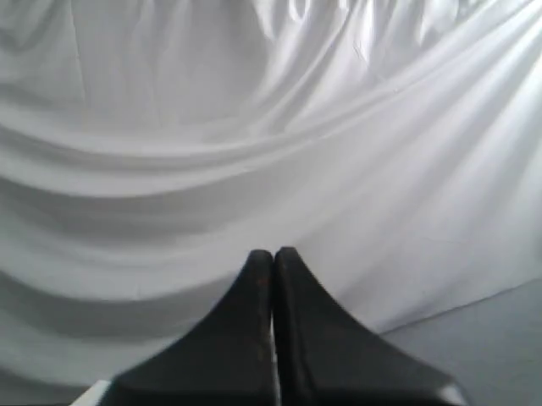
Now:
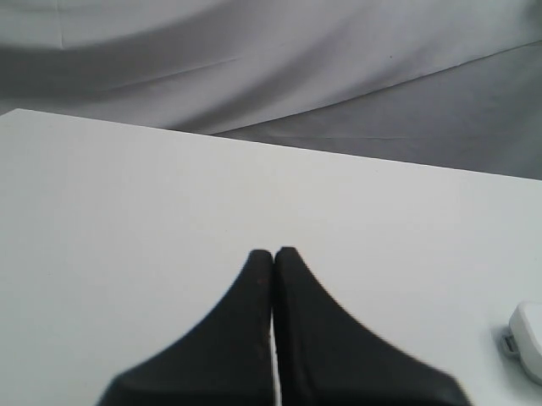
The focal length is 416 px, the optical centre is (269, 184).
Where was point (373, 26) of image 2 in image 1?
[403, 267]
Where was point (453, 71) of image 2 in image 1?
[487, 301]
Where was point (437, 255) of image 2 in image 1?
out of view
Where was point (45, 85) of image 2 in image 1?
[119, 330]
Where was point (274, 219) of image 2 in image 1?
out of view
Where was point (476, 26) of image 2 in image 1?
[497, 263]
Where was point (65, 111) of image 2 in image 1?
[134, 351]
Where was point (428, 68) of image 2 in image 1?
[462, 299]
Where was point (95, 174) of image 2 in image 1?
out of view
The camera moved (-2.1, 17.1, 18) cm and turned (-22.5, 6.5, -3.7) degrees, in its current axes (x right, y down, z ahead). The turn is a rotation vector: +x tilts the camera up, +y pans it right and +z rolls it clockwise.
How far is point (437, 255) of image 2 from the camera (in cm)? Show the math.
Same point in image 1: out of view, so can't triangulate
Estimated depth ≈ 48.6 cm
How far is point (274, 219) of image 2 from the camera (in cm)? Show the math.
Same point in image 1: out of view, so can't triangulate
Estimated depth ≈ 52.6 cm
